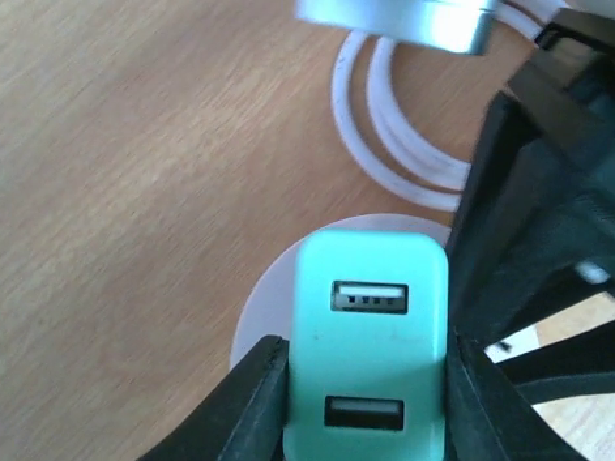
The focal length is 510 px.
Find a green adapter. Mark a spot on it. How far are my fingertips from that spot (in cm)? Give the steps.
Where the fingertips would meet: pixel (366, 362), depth: about 9.5 cm
Green adapter: pixel (364, 423), depth: about 8.0 cm
Forward = object depth - fingertip depth = 8.0 - 9.5 = -1.5 cm
Right of the fingertips: about 0.0 cm
Down from the fingertips: about 0.4 cm
Total distance = sqrt(forward^2 + right^2 + down^2) = sqrt((-1.5)^2 + 0.0^2 + 0.4^2) = 1.6 cm
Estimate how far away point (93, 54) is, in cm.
22.6
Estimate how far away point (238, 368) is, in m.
0.076
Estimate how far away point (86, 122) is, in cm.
21.8
